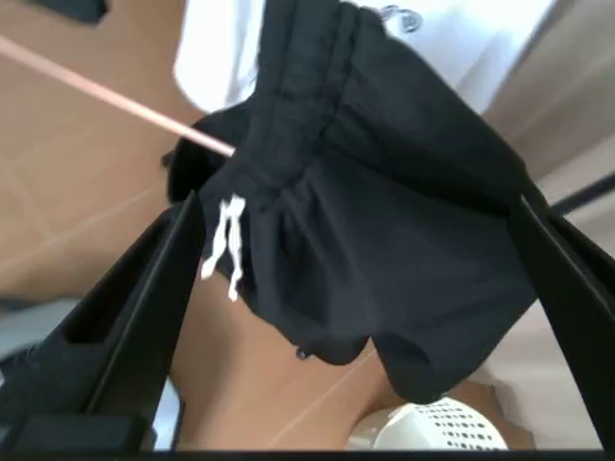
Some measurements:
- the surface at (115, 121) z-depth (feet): 4.5
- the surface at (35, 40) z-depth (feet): 4.5
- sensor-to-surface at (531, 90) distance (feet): 2.3
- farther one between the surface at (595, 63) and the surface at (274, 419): surface at (274, 419)
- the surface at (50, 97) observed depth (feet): 4.4
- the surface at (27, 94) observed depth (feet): 4.3
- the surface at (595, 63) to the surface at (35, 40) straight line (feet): 5.2
